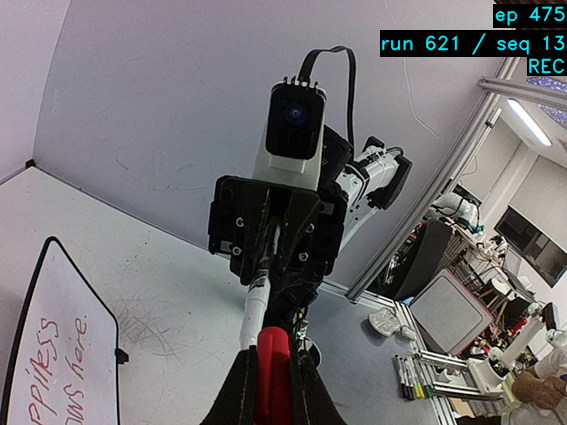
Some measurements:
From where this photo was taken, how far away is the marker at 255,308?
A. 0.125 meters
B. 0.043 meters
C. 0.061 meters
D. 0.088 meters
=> A.
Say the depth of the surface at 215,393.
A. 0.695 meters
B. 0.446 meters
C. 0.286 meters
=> B.
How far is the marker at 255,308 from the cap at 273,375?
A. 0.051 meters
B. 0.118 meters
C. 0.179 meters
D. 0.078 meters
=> A.
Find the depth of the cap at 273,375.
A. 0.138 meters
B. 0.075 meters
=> B.
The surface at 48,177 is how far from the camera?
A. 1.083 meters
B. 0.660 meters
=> B.
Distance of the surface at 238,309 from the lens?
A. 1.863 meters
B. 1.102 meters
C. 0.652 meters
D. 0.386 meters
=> C.
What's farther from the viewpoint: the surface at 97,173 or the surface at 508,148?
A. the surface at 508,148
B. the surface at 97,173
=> A.
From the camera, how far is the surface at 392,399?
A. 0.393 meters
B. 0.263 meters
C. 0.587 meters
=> C.
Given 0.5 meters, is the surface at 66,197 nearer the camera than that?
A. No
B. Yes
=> A.
